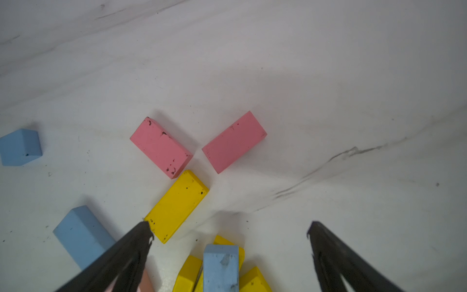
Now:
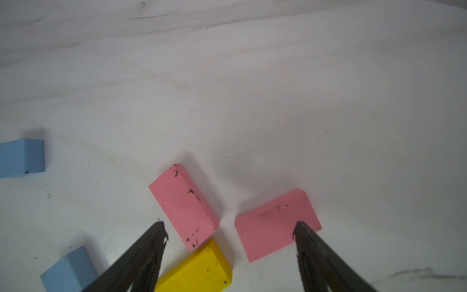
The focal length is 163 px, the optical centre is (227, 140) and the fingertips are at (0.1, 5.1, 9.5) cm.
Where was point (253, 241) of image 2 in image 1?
[217, 156]
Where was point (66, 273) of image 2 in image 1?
[74, 223]
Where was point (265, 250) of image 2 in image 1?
[228, 160]
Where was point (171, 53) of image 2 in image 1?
[131, 38]
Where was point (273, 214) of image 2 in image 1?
[229, 133]
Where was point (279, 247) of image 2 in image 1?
[239, 156]
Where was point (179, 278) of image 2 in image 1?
[165, 199]
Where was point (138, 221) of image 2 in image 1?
[127, 172]
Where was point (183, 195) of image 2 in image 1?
[158, 137]
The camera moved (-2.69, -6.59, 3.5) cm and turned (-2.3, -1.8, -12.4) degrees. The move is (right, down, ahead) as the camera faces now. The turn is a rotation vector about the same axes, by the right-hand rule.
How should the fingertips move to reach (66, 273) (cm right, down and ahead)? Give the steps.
Same point in image 1: (74, 223)
Lens distortion: small
With the camera's turn undone = (74, 223) rotated by (2.3, 1.8, 12.4) degrees = (73, 180)
Shift in y = 180 − 273 = -93 px
Pixels from centre = 180 − 140 = 40 px
Depth = (focal length × move down − pixels from centre × move ahead) ÷ shift = (163 × (-6.59) − 40 × 3.5) ÷ (-93) = (-1074.17 − 140) ÷ (-93) = -1214.17 ÷ (-93) = 13.1 cm
Right of the camera ≈ -12.9 cm
Down from the camera ≈ 10.0 cm
Offset = (right, down, depth) − fingertips = (-12.9, 10.0, 13.1) − (0.1, 5.1, 9.5) = (-13.0, 4.9, 3.6) cm
Between the fingers? no
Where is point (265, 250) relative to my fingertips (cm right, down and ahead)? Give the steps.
Same point in image 1: (228, 160)
Lens distortion: small
With the camera's turn undone = (228, 160) rotated by (2.3, 1.8, 12.4) degrees = (229, 154)
Shift in y = 154 − 250 = -96 px
Pixels from centre = 154 − 140 = 14 px
Depth = (focal length × move down − pixels from centre × move ahead) ÷ shift = (163 × (-6.59) − 14 × 3.5) ÷ (-96) = (-1074.17 − 49) ÷ (-96) = -1123.17 ÷ (-96) = 11.7 cm
Right of the camera ≈ 2.7 cm
Down from the camera ≈ 7.3 cm
Offset = (right, down, depth) − fingertips = (2.7, 7.3, 11.7) − (0.1, 5.1, 9.5) = (2.6, 2.2, 2.2) cm
Between the fingers? no
